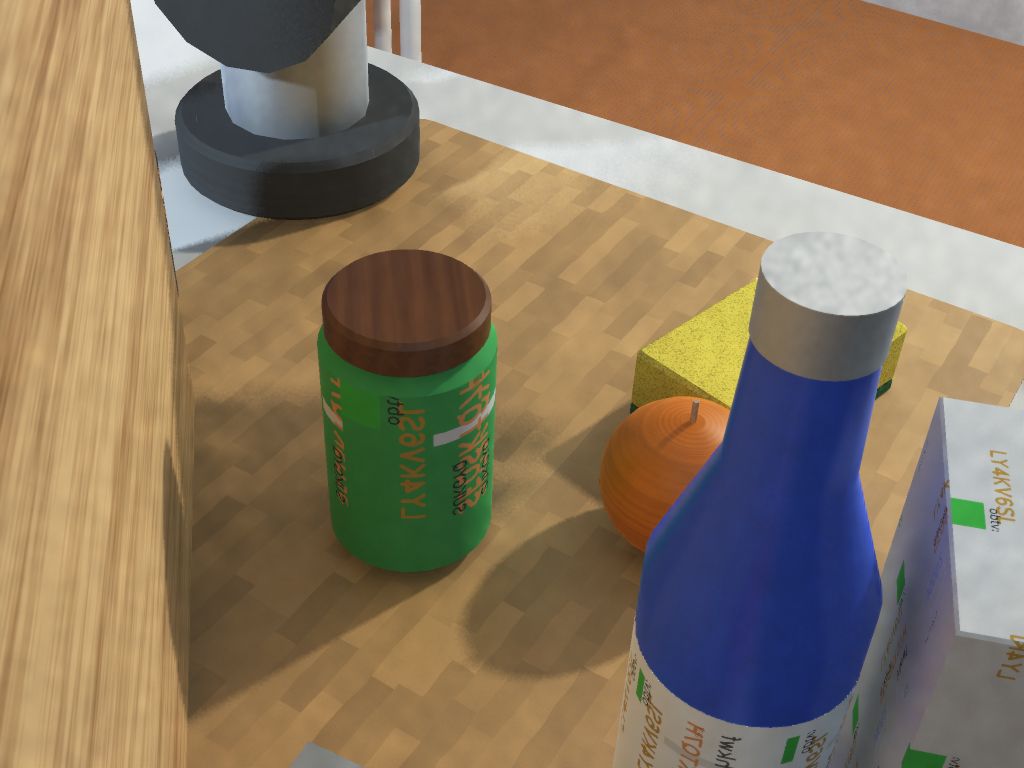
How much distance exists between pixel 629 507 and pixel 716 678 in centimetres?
17.6

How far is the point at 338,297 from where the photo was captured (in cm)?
45.0

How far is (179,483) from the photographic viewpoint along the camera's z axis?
0.487 m

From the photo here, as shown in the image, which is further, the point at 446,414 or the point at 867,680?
the point at 446,414

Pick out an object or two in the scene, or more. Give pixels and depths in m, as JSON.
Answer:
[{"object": "bottle", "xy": [771, 533], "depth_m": 0.293}]

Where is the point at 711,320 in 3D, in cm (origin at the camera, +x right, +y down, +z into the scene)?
(8.9, -2.8, 57.7)

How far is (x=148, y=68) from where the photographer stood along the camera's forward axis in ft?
2.711

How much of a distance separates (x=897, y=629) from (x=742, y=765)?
5.6cm

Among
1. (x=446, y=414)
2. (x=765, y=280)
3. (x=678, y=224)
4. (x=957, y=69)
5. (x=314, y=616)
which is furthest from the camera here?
(x=957, y=69)

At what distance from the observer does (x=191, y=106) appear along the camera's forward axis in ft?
2.340

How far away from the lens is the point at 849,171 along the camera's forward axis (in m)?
2.180

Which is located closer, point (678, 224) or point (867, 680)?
point (867, 680)

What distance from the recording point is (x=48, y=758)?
9.23 inches

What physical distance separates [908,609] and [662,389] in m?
0.231

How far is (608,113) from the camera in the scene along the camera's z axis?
7.564 feet

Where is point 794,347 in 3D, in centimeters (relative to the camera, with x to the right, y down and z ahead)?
(5.8, -0.7, 26.5)

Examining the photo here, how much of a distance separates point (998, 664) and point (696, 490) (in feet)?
0.252

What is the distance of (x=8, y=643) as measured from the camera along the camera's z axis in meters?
0.213
